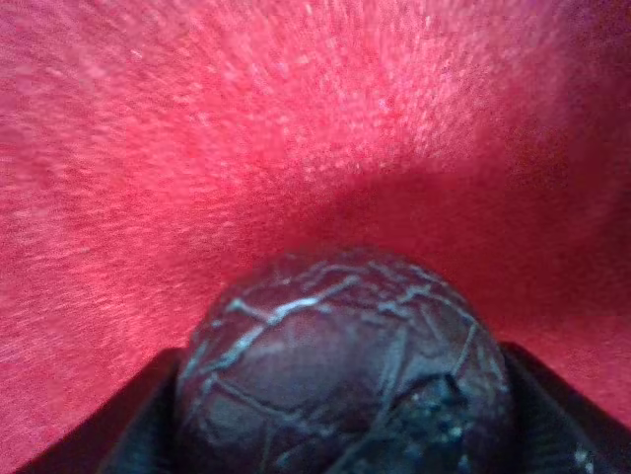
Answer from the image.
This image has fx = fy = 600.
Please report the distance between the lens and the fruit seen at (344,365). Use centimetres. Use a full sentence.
The distance from the camera to the fruit seen at (344,365) is 8.4 cm.
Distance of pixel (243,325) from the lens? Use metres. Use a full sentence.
Relative to the camera, pixel (243,325) sits at a depth of 0.089 m.
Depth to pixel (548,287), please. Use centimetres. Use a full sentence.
In camera coordinates, pixel (548,287) has a depth of 15.3 cm.
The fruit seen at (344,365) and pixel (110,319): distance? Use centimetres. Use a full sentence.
The fruit seen at (344,365) and pixel (110,319) are 9.1 cm apart.
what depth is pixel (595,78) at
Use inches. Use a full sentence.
Pixel (595,78) appears at a camera distance of 5.3 in.
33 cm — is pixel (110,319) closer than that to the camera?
Yes
